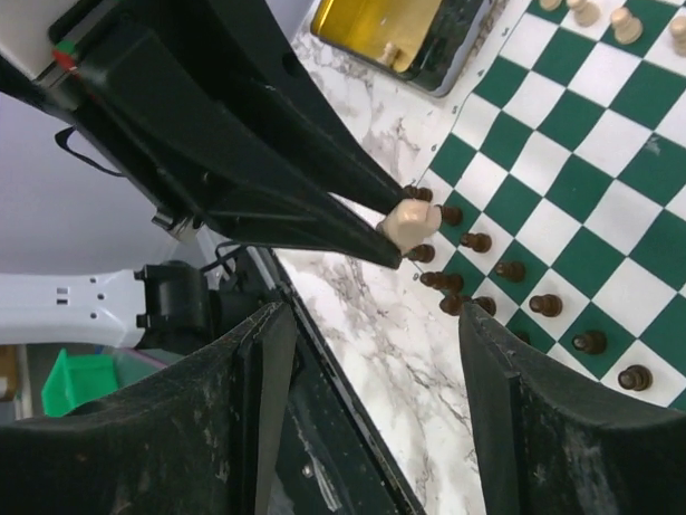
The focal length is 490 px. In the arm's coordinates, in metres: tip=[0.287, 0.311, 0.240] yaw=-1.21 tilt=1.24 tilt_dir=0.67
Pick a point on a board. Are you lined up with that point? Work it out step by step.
Board: at (637, 171)
Spot straight below the gripper: (613, 342)
Gap right in the image ≈ 0.029 m
Gap up in the image ≈ 0.106 m
Image right, in the arm's axes = (cos(yaw), sin(yaw)) = (cos(-1.21), sin(-1.21)) = (0.353, -0.936)
Image up, in the arm's axes = (-sin(yaw), cos(yaw)) = (0.936, 0.353)
Move = gap right * image right + gap up * image up = 0.029 * (0.353, -0.936) + 0.106 * (0.936, 0.353) = (0.109, 0.010) m
Target = tip + move = (0.287, 0.311) + (0.109, 0.010) = (0.396, 0.321) m
Length of the move = sqrt(0.109^2 + 0.010^2) = 0.109 m
Lined up (within 0.02 m)? 0.109 >= 0.02, so no
